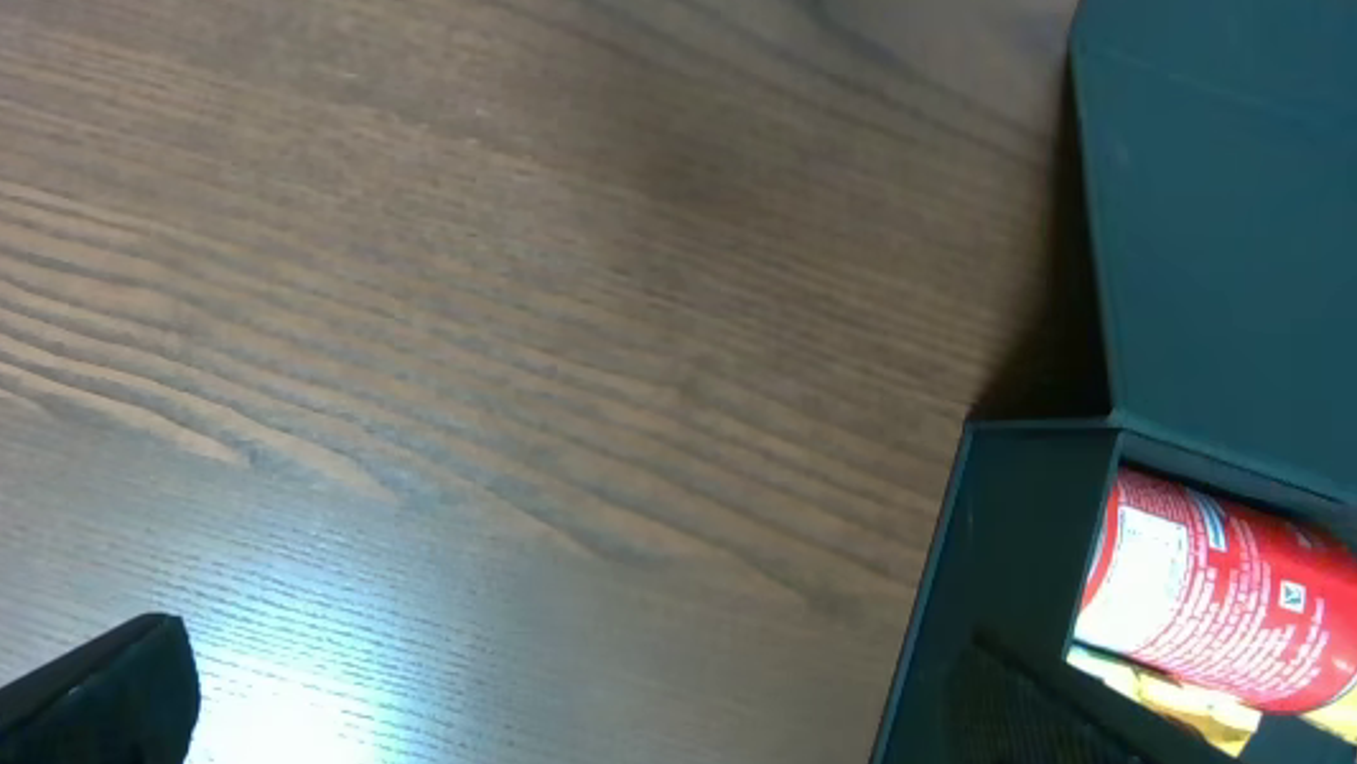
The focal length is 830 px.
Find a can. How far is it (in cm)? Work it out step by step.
Location: (1228, 597)
Opposite edges: (1201, 685), (1263, 513)
Span in the image = sqrt((1263 - 1201)**2 + (685 - 513)**2) = 183 px
Physical span ~ 6.1 cm
Distance = focal length * physical span / span in the image = 830 * 6.1 / 183 = 27.7 cm
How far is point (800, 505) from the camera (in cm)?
32.2
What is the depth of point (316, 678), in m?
0.31
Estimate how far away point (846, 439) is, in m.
0.32
